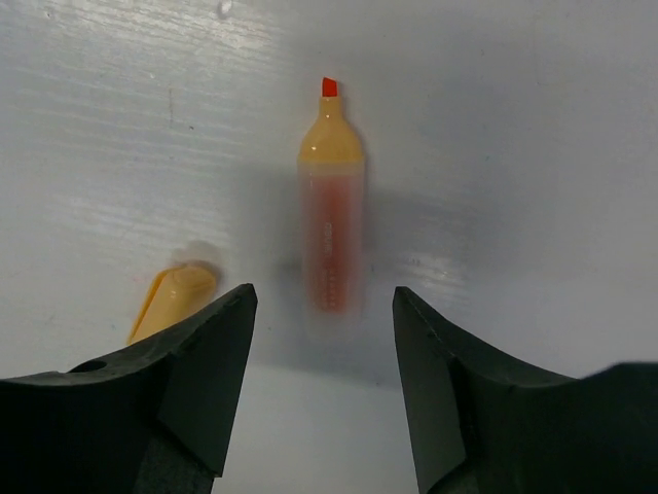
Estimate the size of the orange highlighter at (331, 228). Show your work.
Physical size: about 9.0 cm
Opposite edges: (331, 79), (331, 315)
Size in the image = 315 - 79 = 236 px
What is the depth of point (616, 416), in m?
0.034
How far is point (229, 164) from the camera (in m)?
0.148
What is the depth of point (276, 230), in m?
0.160
